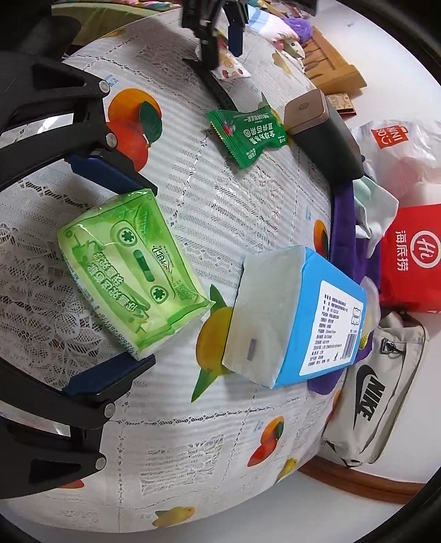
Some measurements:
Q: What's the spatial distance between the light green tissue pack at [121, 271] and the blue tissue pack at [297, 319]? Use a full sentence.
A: Going straight from the light green tissue pack at [121, 271] to the blue tissue pack at [297, 319] covers 9.6 cm.
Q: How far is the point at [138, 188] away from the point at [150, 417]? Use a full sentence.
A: As the crow flies, the point at [138, 188] to the point at [150, 417] is 14.3 cm.
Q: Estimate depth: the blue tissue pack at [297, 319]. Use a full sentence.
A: Seen from the camera, the blue tissue pack at [297, 319] lies at a depth of 10.9 cm.
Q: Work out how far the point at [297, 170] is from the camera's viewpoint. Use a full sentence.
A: In this image, the depth of the point at [297, 170] is roughly 21.0 cm.
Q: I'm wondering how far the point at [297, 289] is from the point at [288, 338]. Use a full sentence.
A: Measured in 3D, the distance from the point at [288, 338] to the point at [297, 289] is 2.9 cm.
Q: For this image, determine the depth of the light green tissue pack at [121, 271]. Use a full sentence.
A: The light green tissue pack at [121, 271] lies at roughly 9.0 cm from the camera.
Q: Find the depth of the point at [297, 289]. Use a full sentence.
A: Measured from the camera, the point at [297, 289] is 11.1 cm away.
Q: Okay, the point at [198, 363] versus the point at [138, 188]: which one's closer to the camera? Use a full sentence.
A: Weighing the point at [198, 363] against the point at [138, 188] for camera distance, the nearer is the point at [138, 188].
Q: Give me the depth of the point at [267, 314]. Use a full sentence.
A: As far as I can tell, the point at [267, 314] is 12.6 cm from the camera.
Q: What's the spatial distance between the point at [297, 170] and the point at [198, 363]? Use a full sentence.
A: The point at [198, 363] lies at a distance from the point at [297, 170] of about 23.0 cm.
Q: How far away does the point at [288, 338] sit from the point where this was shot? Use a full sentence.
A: As far as I can tell, the point at [288, 338] is 10.8 cm from the camera.
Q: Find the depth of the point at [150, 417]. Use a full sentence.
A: The point at [150, 417] sits 11.5 cm from the camera.
